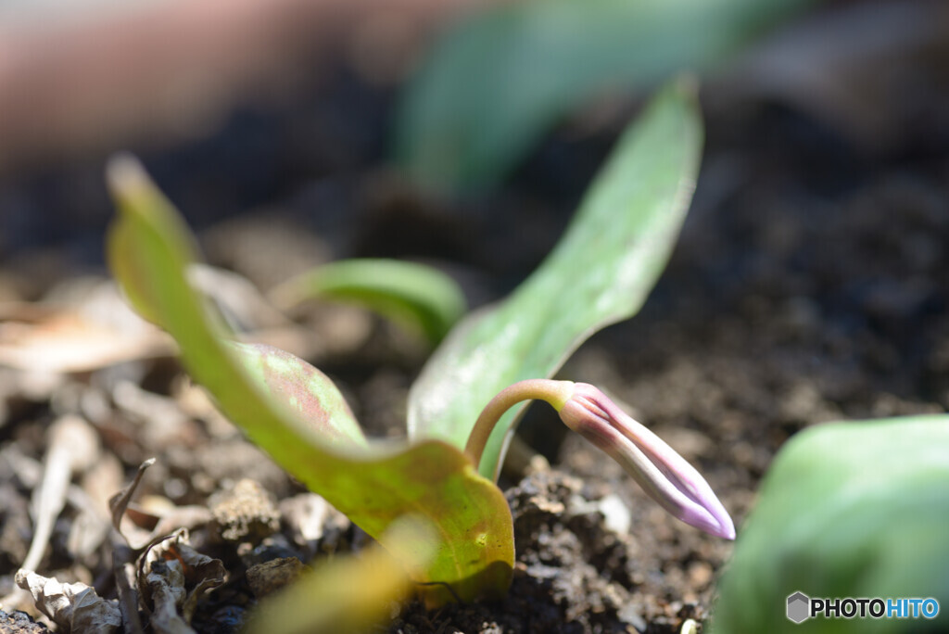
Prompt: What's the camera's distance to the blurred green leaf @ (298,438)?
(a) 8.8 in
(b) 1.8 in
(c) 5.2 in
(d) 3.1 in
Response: (c)

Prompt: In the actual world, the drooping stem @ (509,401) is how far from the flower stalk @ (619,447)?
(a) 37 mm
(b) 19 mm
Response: (b)

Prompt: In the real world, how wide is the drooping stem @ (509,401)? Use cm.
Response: 0.3 cm

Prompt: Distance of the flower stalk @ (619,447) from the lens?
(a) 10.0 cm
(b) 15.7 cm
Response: (b)

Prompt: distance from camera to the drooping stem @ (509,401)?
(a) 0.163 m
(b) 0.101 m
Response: (a)

